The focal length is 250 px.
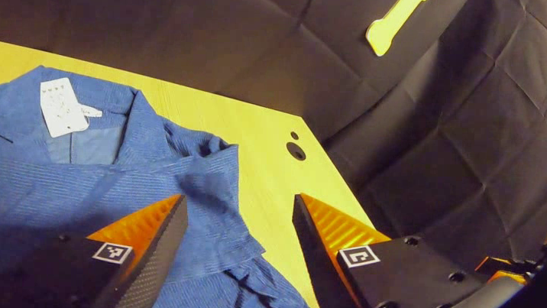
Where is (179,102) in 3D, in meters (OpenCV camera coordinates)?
(-0.130, -0.079, 0.314)

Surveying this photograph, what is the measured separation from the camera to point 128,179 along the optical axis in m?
0.197

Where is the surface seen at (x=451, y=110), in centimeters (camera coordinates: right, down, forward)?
(59.1, -12.6, 63.8)

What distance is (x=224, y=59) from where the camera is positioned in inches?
12.52

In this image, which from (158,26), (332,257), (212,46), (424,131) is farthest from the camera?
(424,131)

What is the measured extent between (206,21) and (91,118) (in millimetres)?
187

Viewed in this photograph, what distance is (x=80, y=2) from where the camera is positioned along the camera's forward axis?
0.508 feet

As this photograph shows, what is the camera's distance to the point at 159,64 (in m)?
0.279

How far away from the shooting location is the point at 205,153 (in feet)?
0.914

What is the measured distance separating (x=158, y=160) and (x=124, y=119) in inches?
2.66

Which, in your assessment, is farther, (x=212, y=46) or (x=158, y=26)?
(x=212, y=46)

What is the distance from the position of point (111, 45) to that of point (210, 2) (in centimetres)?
14.0

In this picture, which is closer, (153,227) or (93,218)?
(153,227)

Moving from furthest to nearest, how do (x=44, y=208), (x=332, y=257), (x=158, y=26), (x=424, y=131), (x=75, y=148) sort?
(x=424, y=131) > (x=158, y=26) > (x=75, y=148) > (x=44, y=208) > (x=332, y=257)

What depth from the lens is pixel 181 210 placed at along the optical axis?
0.428 ft

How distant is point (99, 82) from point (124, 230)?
0.230 meters

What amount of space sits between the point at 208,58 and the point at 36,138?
0.250 m

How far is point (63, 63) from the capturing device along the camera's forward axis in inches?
7.94

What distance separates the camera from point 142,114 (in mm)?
243

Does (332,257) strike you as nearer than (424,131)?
Yes

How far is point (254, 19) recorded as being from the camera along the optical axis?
273 millimetres

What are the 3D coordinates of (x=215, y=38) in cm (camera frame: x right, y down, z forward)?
(-7.4, -16.9, 27.7)

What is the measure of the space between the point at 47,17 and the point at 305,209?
0.347m
